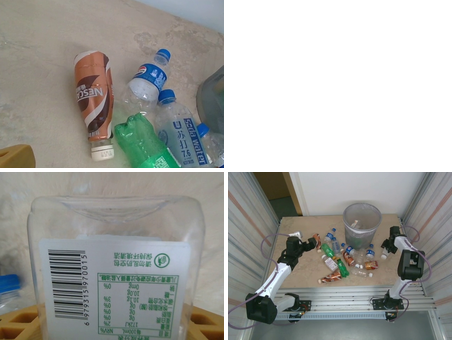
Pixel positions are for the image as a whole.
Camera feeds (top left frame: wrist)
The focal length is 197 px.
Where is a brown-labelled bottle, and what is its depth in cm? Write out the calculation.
Location: (92, 98)
Edge pixels: (90, 50), (101, 160)
Size in the image = sqrt((101 - 90)**2 + (160 - 50)**2) = 111 px
Physical size ~ 16.1 cm
Depth = focal length * physical size / size in the image = 197 * 16.1 / 111 = 28.6 cm
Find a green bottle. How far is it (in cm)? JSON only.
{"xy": [150, 156], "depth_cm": 26.7}
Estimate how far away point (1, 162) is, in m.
0.07
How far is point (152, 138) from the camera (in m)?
0.28
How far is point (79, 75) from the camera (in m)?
0.30
